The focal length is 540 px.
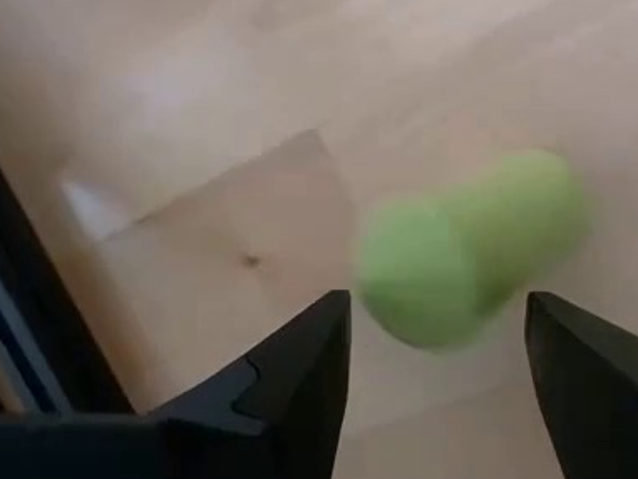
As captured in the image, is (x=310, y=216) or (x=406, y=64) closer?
(x=406, y=64)

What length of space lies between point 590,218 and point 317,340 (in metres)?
0.101

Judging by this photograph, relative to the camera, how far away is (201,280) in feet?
0.613

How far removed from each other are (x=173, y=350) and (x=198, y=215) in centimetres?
5.1

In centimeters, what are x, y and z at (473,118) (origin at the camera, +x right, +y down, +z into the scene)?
(4.3, -3.4, 14.6)

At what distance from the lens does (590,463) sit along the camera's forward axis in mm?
75

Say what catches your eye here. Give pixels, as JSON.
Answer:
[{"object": "light green block", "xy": [466, 247]}]

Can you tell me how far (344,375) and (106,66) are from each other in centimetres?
13.6

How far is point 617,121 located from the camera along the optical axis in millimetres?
135

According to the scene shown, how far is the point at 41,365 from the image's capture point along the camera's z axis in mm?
189

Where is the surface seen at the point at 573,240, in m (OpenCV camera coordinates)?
(0.071, 0.000, 0.145)

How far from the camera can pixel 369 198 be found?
0.530ft

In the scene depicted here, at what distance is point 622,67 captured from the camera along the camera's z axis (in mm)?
132

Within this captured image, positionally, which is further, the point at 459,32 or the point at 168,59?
the point at 168,59

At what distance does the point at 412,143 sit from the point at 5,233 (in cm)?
14.0

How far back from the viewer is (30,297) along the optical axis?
191 millimetres

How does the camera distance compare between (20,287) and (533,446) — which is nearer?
(533,446)

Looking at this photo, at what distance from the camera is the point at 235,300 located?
185mm
